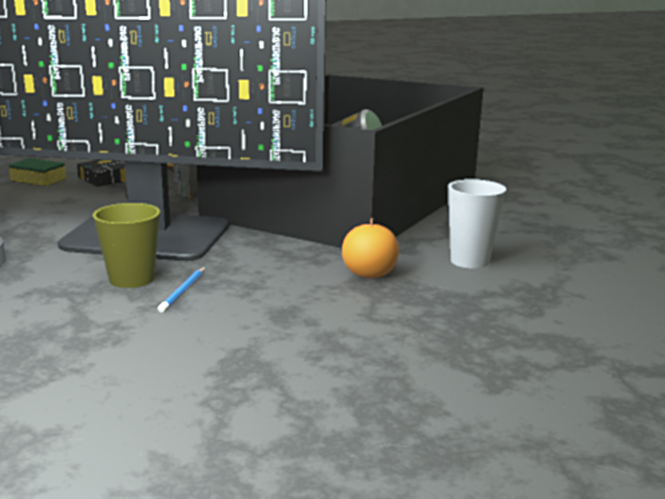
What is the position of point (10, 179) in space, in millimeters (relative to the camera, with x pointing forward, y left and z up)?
(1464, 596, 130)

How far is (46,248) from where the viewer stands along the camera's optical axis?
44.61 inches

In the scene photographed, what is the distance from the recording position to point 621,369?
2.758 ft

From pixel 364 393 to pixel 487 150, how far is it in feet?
3.375

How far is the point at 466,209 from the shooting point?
1.060 m

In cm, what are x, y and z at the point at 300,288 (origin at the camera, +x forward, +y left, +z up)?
(101.7, 4.0, -4.9)

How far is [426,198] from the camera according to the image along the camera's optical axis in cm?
127.6

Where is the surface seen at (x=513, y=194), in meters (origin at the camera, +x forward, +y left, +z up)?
(1.414, -0.303, 0.092)

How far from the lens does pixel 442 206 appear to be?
1.343m

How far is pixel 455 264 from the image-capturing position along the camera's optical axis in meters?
1.103

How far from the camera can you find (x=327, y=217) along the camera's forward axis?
1.151 meters

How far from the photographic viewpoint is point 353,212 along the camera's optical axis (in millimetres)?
1127

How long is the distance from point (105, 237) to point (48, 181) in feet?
1.705

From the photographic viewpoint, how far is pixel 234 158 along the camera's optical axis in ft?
3.664
